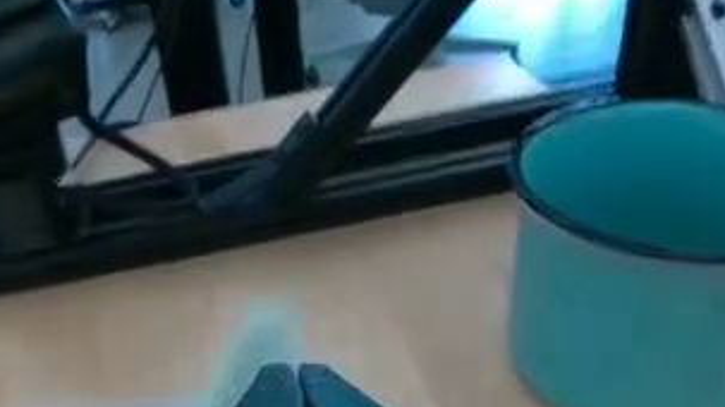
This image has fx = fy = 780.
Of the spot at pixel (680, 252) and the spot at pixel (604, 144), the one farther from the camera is the spot at pixel (604, 144).
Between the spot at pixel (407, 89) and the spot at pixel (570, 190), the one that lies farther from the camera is the spot at pixel (407, 89).
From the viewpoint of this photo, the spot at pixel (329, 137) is 403 millimeters away.
